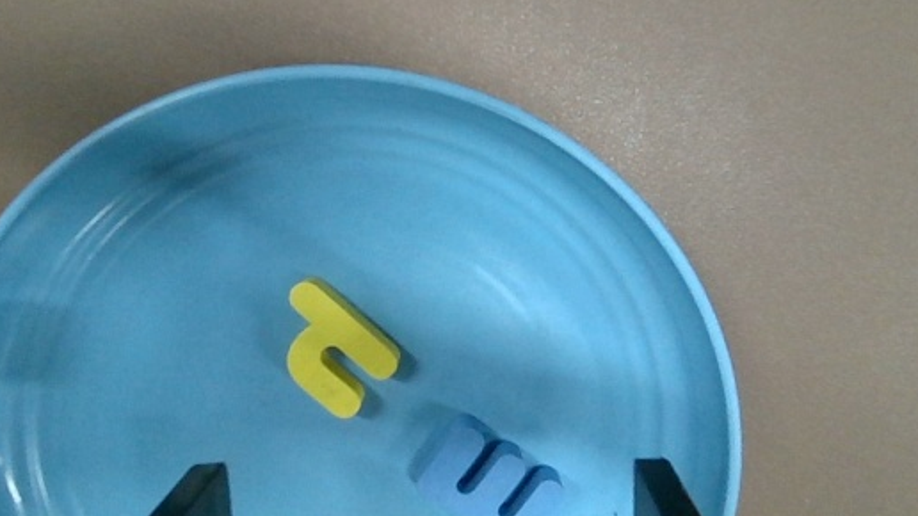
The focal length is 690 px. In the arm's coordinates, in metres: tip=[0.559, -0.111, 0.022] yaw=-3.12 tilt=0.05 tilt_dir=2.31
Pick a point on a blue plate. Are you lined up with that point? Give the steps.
Blue plate: at (121, 324)
Where the gripper would land: (435, 434)
Offset right in the image ≈ -0.080 m
Offset up in the image ≈ 0.032 m
Image right, in the arm's axes = (cos(yaw), sin(yaw)) = (cos(-3.12), sin(-3.12)) = (-1.000, -0.022)
Image up, in the arm's axes = (-sin(yaw), cos(yaw)) = (0.022, -1.000)
Move = offset right · image right + offset up · image up = -0.080 · (-1.000, -0.022) + 0.032 · (0.022, -1.000) = (0.081, -0.030) m
Goal = tip + move = (0.559, -0.111) + (0.081, -0.030) = (0.640, -0.141) m
Distance to move = √(0.081² + (-0.030)²) = 0.086 m
Lined up (within 0.02 m)? 0.086 ≥ 0.02, so no
